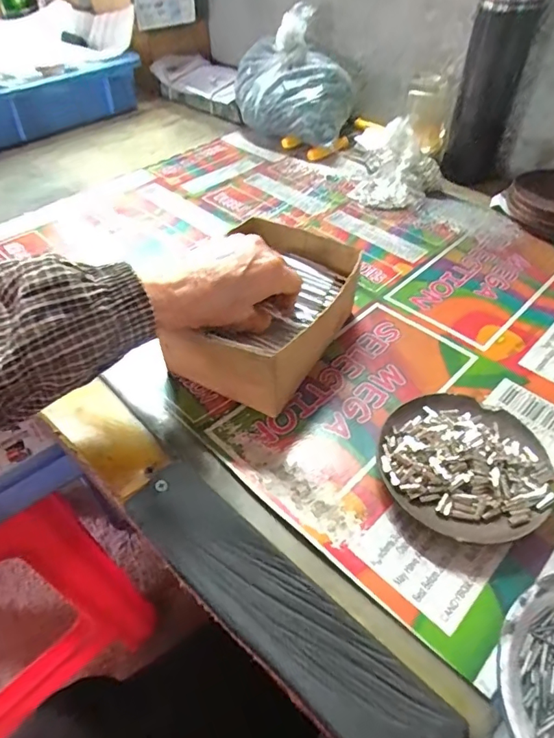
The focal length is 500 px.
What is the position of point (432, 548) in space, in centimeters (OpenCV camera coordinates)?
(9.9, 11.4, 31.7)

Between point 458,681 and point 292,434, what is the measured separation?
18.4 cm

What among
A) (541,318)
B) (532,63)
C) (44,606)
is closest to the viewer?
(541,318)

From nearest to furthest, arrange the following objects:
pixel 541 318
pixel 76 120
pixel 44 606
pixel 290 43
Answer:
pixel 541 318 < pixel 290 43 < pixel 76 120 < pixel 44 606

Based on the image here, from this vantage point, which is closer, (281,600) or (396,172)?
(281,600)

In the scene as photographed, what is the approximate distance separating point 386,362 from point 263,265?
0.476 ft

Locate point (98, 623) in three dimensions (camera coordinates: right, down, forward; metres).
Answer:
(-0.260, 0.372, 0.730)

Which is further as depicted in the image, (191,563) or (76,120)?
(76,120)

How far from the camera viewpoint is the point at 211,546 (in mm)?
311

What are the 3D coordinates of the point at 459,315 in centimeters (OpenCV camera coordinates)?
(17.1, -5.0, 46.7)

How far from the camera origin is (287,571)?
300mm

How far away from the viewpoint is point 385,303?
478 millimetres

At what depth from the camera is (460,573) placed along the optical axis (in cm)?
30.6

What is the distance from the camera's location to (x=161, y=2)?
2.520 ft

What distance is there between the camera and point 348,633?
276mm

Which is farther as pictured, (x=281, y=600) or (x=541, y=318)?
(x=541, y=318)

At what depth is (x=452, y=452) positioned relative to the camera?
33.8cm

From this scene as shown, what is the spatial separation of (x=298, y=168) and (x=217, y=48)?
1.371ft

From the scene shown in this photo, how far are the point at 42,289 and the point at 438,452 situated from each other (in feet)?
0.898

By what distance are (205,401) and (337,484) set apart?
12.4 cm

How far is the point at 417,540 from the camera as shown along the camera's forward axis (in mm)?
320

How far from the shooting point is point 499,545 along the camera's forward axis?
31.6cm

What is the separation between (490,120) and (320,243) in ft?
1.108
